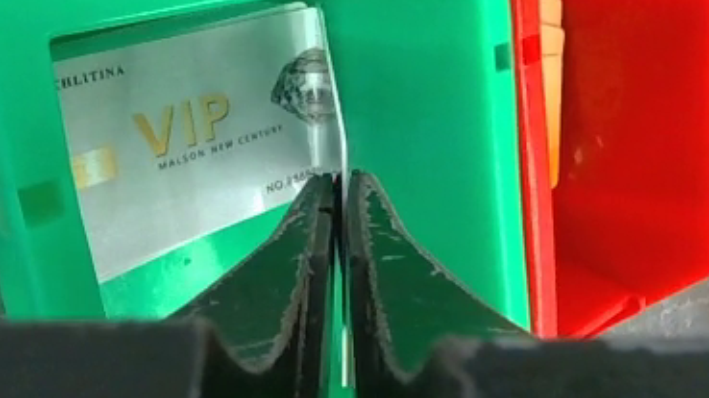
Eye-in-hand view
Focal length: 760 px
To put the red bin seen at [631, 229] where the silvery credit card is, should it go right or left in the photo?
left

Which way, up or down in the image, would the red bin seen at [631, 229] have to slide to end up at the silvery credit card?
up

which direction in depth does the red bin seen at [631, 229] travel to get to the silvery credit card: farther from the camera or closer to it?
closer

